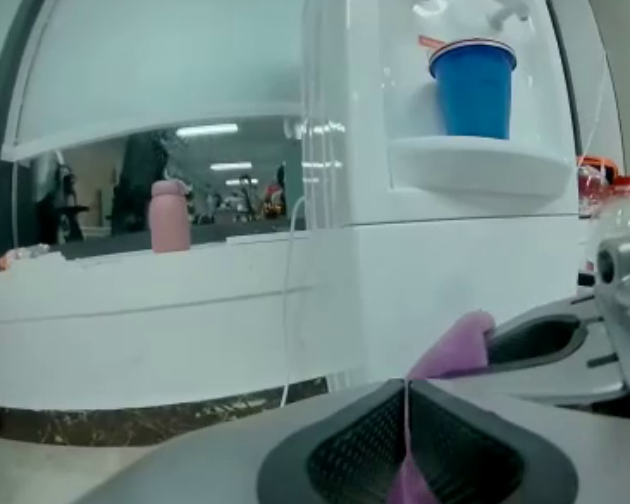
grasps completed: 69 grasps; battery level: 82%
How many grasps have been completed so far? So far, 69 grasps have been completed.
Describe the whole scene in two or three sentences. A dark gripper in the foreground holds a piece of purple material in front of a white appliance that looks like a water dispenser. A blue cup stands in the dispenser's recess, and a pink bottle sits on a white ledge to the left. Behind the bottle, a window or glass panel shows a room with ceiling lights.
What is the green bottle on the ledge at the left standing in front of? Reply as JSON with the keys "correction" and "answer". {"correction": "The bottle on the ledge is pink, not green.", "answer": "It stands in front of a window or glass panel."}
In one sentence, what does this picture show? It shows a gripper holding something purple near a white dispenser-like appliance, with drinkware in view and an indoor space behind glass.
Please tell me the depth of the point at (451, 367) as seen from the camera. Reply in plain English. Depth: 119 mm.
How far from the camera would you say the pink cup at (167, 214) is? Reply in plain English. It's roughly 508 mm from the lens.
